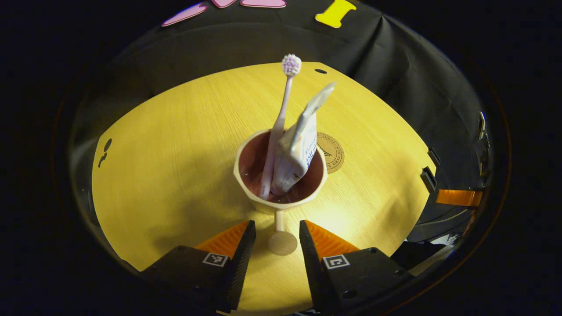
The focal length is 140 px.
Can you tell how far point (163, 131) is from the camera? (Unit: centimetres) 23.2 centimetres.
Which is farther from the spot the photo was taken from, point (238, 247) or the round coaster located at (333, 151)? The round coaster located at (333, 151).
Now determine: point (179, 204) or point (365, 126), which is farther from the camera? Point (365, 126).
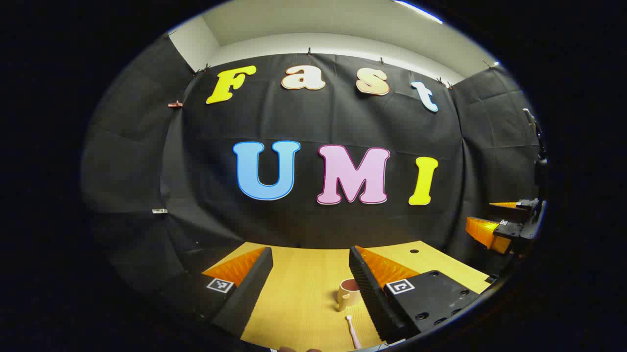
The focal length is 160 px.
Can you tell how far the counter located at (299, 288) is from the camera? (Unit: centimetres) 44.5 centimetres.
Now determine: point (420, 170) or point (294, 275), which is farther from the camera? Point (420, 170).
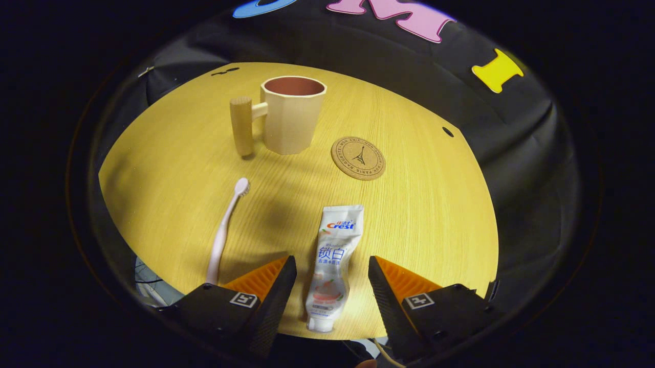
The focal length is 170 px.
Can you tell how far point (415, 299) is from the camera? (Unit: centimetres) 6.1 centimetres.
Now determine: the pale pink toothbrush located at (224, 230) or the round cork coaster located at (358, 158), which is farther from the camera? The round cork coaster.
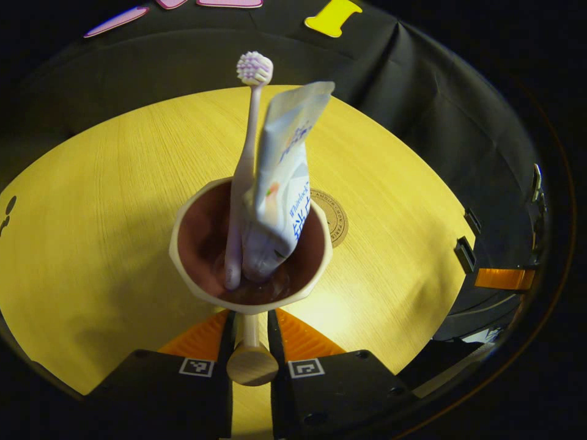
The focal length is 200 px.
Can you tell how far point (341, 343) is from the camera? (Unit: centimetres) 17.5 centimetres.
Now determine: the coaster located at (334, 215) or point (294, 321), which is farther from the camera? The coaster located at (334, 215).
